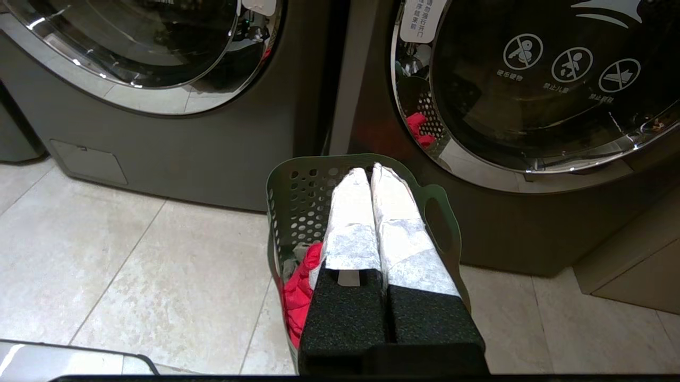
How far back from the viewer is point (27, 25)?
1.993 feet

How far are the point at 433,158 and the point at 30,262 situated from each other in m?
0.87

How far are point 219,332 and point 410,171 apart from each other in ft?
1.66

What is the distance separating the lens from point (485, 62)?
0.52 m

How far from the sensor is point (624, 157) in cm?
58.2

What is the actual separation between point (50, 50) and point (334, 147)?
54.3 centimetres

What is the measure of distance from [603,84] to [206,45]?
24.93 inches

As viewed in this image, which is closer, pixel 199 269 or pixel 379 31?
pixel 379 31

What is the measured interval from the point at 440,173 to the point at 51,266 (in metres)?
0.84

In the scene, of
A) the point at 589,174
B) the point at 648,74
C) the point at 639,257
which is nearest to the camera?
the point at 648,74

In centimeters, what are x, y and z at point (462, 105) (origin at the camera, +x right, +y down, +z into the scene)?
(20.2, -13.9, 57.3)

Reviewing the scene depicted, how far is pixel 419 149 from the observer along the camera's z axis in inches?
25.50

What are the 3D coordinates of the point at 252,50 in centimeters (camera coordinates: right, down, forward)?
(-14.5, -23.2, 57.8)

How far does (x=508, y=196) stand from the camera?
2.278 feet

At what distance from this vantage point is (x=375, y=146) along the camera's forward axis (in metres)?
0.67

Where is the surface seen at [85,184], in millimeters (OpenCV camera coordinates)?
(-651, -13, 889)

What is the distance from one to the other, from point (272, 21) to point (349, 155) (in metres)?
0.26

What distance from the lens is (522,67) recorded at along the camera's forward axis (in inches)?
20.12

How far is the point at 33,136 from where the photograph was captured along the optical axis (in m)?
0.87

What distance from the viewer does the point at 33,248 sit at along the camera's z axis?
0.76 meters

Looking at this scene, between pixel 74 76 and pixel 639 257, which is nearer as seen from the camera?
pixel 74 76

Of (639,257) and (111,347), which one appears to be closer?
(111,347)

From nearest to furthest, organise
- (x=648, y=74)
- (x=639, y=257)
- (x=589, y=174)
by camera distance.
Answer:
(x=648, y=74) < (x=589, y=174) < (x=639, y=257)
